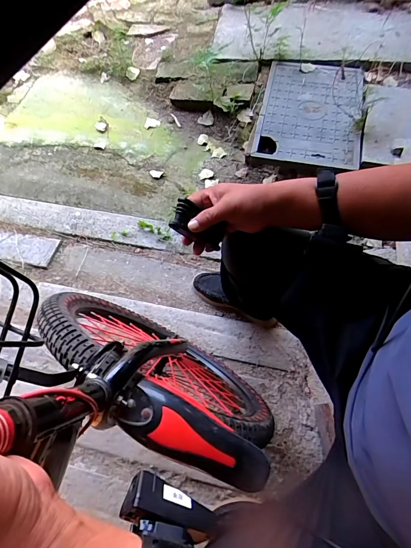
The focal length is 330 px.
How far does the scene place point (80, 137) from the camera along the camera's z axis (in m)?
1.466

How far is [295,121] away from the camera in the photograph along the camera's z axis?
1216mm

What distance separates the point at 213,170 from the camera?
1.333 m

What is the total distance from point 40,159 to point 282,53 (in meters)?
1.079

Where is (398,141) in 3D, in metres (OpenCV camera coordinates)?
(0.647, -0.445, 1.118)

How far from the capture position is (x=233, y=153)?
1.344 m

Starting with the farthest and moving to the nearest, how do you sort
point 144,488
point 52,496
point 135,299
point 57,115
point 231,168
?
point 57,115, point 231,168, point 135,299, point 144,488, point 52,496

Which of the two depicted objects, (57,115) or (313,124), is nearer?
(313,124)

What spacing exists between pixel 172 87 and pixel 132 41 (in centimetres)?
44.9

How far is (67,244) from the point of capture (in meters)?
1.115

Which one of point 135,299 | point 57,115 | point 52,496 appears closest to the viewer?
point 52,496

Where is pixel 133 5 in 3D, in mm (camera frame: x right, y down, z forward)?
(-386, -1441, 1792)

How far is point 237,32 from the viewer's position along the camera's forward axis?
133.0 cm

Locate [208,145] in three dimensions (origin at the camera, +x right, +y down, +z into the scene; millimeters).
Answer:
(10, -531, 1377)

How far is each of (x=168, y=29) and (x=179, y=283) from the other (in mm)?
1346

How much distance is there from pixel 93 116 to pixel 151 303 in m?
1.021

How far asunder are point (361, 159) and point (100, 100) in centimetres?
117.6

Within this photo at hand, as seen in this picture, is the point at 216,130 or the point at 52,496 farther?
the point at 216,130

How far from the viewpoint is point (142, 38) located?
166.5 cm

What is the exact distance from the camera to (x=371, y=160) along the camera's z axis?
1132 millimetres

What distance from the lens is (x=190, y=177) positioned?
132.6cm

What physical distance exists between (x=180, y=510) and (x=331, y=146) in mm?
1201
